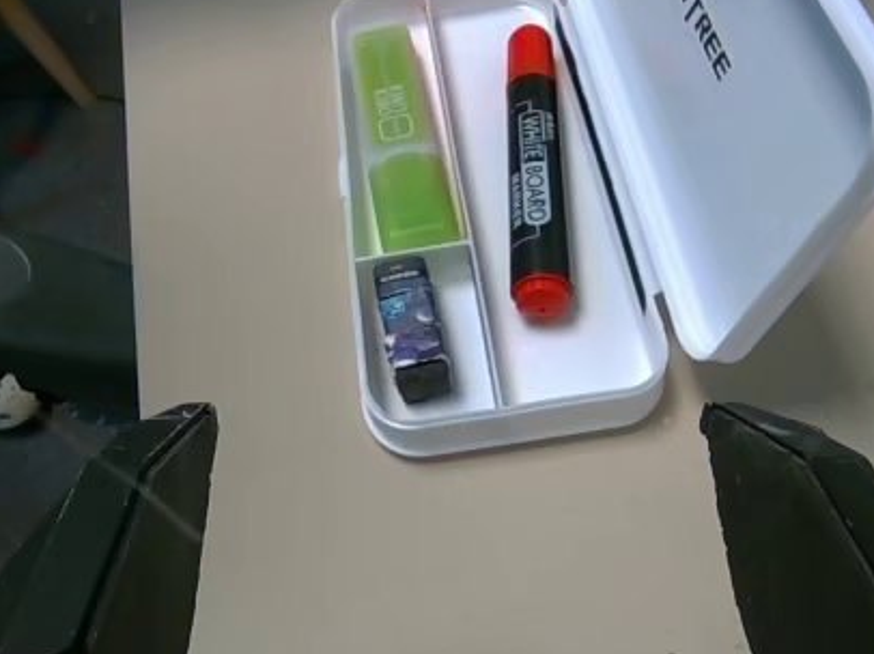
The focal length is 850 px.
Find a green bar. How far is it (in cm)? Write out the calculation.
Position in the image: (410, 181)
Opposite edges: (369, 144), (432, 131)
Apparent span = √((432 - 369)² + (144 - 131)²) = 64 px
Actual span ≈ 2.1 cm
Distance = focal length × actual span / apparent span = 850 × 2.1 / 64 = 27.9 cm
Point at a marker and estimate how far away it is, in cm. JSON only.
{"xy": [543, 287], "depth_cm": 23.1}
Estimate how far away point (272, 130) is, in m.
0.305
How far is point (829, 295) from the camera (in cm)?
24.3
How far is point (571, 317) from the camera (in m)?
0.240
